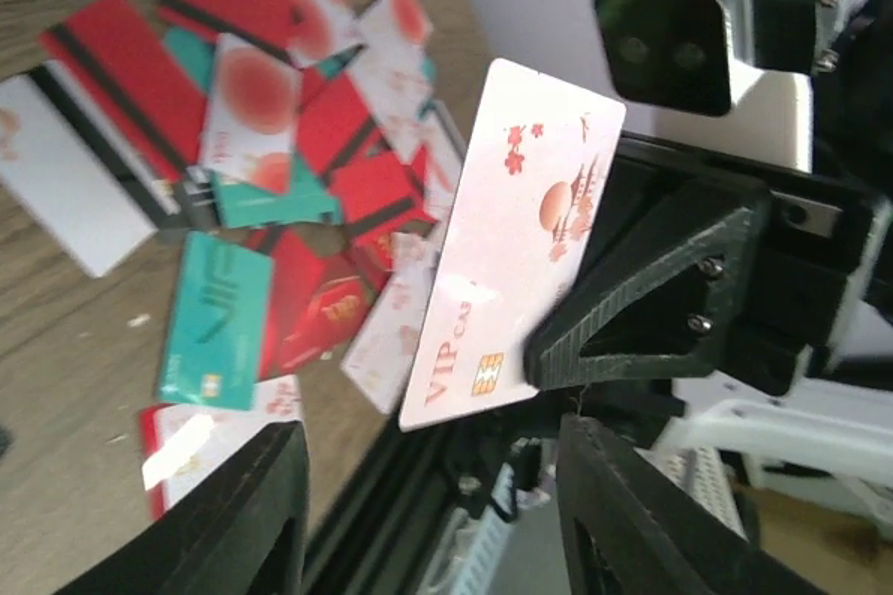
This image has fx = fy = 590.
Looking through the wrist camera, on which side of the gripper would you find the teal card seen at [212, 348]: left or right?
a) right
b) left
b) left
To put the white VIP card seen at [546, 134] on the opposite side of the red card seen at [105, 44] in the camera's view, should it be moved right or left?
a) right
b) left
b) left
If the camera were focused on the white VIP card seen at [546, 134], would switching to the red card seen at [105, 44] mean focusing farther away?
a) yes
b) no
a) yes
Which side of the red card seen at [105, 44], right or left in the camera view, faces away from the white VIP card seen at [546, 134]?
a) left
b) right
a) left
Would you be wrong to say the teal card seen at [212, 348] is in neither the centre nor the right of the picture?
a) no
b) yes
a) no
